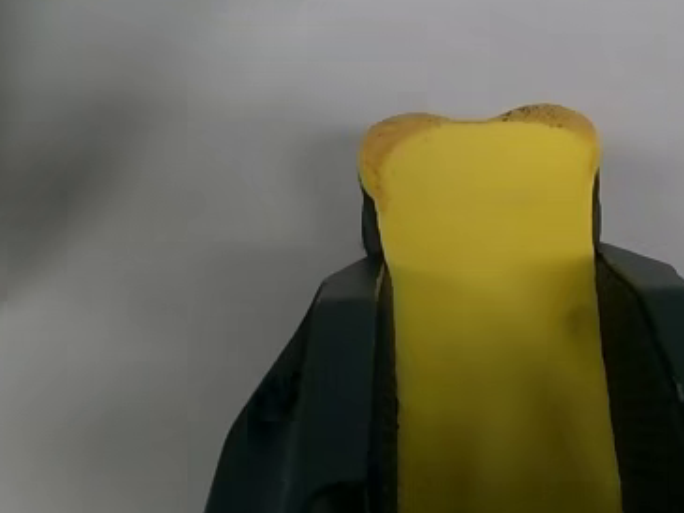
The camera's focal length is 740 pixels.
Q1. Find the distance between the yellow eraser at x=495, y=362 and the camera.
A. 3.4 inches
B. 7.0 inches
A1. A. 3.4 inches

Q2. Tell me which of the spot at x=506, y=291 and the spot at x=668, y=435 is more distant from the lens.
A. the spot at x=506, y=291
B. the spot at x=668, y=435
A2. A. the spot at x=506, y=291

Q3. For the log: distance between the yellow eraser at x=495, y=362 and the spot at x=246, y=485?
A. 1.3 inches
B. 4.8 inches
C. 2.6 inches
A3. A. 1.3 inches

Q4. Which lies at a shorter distance from the camera: the spot at x=401, y=266 or the spot at x=306, y=379?
A. the spot at x=401, y=266
B. the spot at x=306, y=379
A4. B. the spot at x=306, y=379

Q5. Is the distance from the camera to the spot at x=246, y=485 smaller than the distance from the camera to the spot at x=563, y=212?
A. No
B. Yes
A5. B. Yes

Q6. Please verify whether the lens is less than 4.3 inches from the spot at x=589, y=328.
A. Yes
B. No
A6. A. Yes

Q7. I'm wondering how far the spot at x=506, y=291 is from the spot at x=563, y=212.
A7. 0.5 inches

